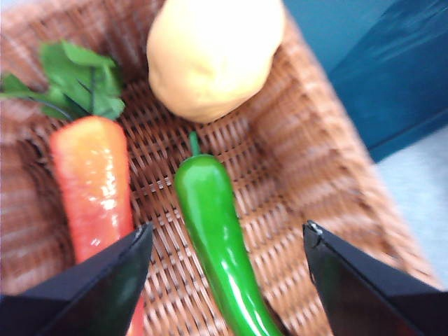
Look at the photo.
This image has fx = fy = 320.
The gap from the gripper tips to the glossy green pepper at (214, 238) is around 45 millimeters.
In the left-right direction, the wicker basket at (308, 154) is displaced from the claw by 47 millimeters right.
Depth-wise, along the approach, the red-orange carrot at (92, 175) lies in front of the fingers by 45 millimeters.
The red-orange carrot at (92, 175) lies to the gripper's left.
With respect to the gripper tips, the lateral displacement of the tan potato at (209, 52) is 9 millimeters left.
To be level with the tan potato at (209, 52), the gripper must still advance 50 millimeters.
